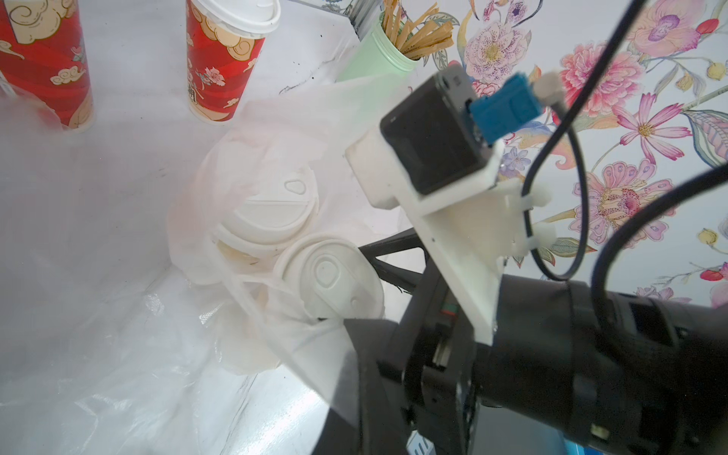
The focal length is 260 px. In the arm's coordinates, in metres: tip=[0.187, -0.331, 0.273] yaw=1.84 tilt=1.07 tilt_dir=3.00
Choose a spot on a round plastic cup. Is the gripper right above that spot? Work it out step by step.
Round plastic cup: pixel (342, 285)
Going straight down, the gripper lands at: (224, 361)
Gap right in the picture ~ 0.023 m
Gap up in the picture ~ 0.041 m
Picture right, in the arm's axes = (cos(yaw), sin(yaw)) = (cos(1.84), sin(1.84)) = (-0.266, 0.964)
Picture up, in the arm's axes = (-sin(yaw), cos(yaw)) = (-0.964, -0.266)
Move = gap right * picture right + gap up * picture up = 0.023 * (-0.266, 0.964) + 0.041 * (-0.964, -0.266) = (-0.046, 0.011) m
New position = tip + move = (0.187, -0.331) + (-0.046, 0.011) = (0.141, -0.320) m
Distance to move = sqrt((-0.046)**2 + 0.011**2) = 0.047 m
Lined up (within 0.02 m)? 0.047 >= 0.02, so no
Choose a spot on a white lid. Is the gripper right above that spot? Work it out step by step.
White lid: pixel (254, 16)
Going straight down, the gripper lands at: (224, 361)
Gap right in the picture ~ -0.065 m (measured parallel to the ground, though from here the point appears right of the landing spot)
Gap up in the picture ~ 0.274 m
Picture right, in the arm's axes = (cos(yaw), sin(yaw)) = (cos(1.84), sin(1.84)) = (-0.266, 0.964)
Picture up, in the arm's axes = (-sin(yaw), cos(yaw)) = (-0.964, -0.266)
Move = gap right * picture right + gap up * picture up = -0.065 * (-0.266, 0.964) + 0.274 * (-0.964, -0.266) = (-0.247, -0.136) m
New position = tip + move = (0.187, -0.331) + (-0.247, -0.136) = (-0.060, -0.467) m
Distance to move = sqrt((-0.247)**2 + (-0.136)**2) = 0.282 m
Lined up (within 0.02 m)? 0.282 >= 0.02, so no
